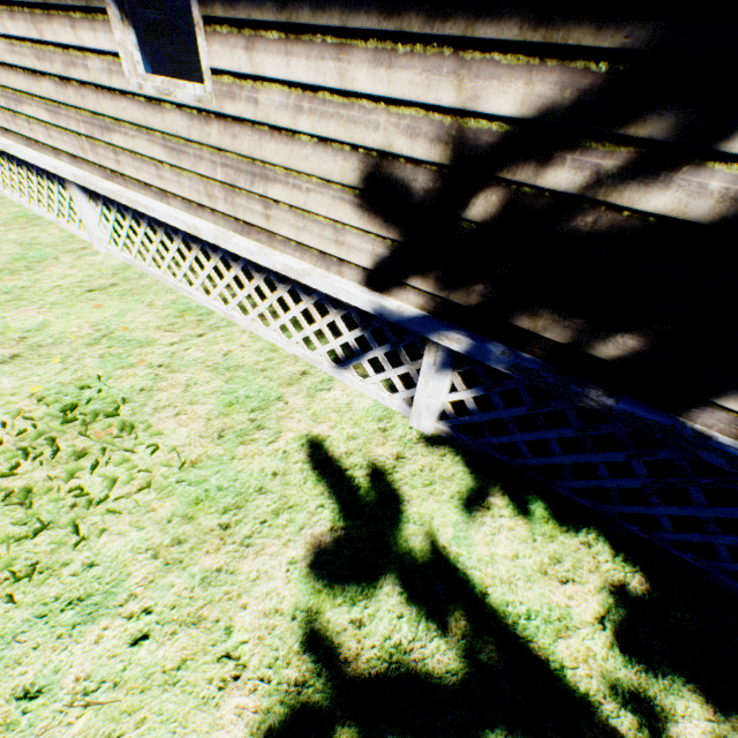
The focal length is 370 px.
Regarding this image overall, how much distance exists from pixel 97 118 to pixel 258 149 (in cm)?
216

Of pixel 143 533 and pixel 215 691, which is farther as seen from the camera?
pixel 143 533

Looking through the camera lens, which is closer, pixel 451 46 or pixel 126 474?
pixel 451 46

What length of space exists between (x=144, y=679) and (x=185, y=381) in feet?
7.02

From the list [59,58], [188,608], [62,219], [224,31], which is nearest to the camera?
[188,608]

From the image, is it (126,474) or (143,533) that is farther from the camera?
(126,474)

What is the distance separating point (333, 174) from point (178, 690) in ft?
9.44

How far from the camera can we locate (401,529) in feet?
7.97

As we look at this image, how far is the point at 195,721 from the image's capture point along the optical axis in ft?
5.53

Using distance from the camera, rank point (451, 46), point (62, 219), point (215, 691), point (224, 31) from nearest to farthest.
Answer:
point (451, 46), point (215, 691), point (224, 31), point (62, 219)

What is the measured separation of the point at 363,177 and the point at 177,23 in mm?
4611

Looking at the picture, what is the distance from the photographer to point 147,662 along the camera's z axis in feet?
5.99

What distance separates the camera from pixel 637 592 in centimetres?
225

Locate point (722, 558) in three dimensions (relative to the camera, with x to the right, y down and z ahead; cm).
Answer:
(213, 114, 222)

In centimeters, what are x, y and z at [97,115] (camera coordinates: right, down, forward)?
(-252, -235, 342)

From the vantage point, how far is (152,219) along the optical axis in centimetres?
399

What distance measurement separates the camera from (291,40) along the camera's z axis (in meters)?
2.02

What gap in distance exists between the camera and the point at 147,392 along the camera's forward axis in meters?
3.16

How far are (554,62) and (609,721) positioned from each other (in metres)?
2.97

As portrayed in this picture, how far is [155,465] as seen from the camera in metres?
2.65

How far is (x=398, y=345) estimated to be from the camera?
283 cm

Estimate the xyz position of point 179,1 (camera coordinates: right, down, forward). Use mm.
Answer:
(-2317, -4487, 4508)

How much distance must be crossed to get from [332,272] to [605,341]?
5.89ft
